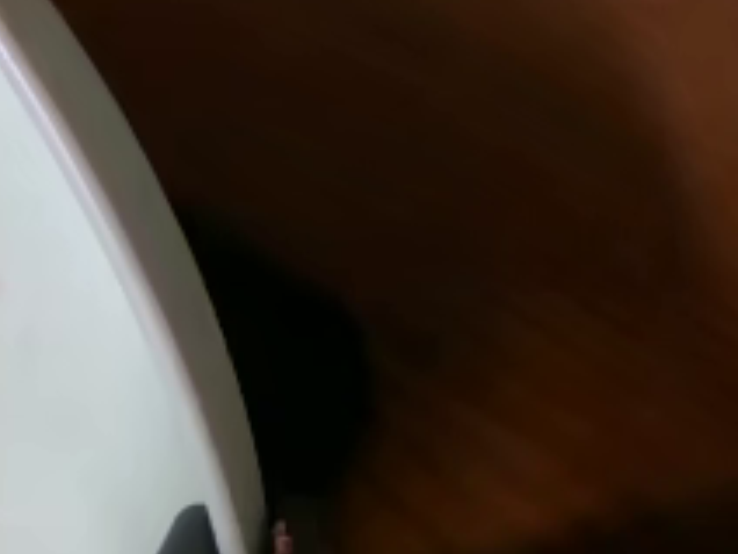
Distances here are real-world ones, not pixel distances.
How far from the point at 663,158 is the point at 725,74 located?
0.029 metres

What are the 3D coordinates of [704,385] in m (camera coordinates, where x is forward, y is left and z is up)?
(0.268, -0.074, -0.023)

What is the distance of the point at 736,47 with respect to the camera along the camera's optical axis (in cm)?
29.8

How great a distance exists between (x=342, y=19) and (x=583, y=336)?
0.107 metres

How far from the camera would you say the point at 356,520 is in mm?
261

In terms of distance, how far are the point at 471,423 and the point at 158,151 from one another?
10.7 centimetres

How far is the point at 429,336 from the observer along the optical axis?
0.275 metres

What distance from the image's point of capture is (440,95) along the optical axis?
29.7 cm

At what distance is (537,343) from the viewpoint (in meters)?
0.273

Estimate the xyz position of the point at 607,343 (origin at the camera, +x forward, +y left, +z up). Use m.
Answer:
(0.272, -0.054, -0.015)

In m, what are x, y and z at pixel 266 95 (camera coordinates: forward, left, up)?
(0.300, 0.028, 0.049)

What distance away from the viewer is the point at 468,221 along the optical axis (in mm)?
285

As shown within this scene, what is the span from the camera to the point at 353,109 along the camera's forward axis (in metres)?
0.297

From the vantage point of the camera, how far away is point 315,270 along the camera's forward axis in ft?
0.927

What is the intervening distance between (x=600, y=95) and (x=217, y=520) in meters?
0.230

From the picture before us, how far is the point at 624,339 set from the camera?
10.73 inches
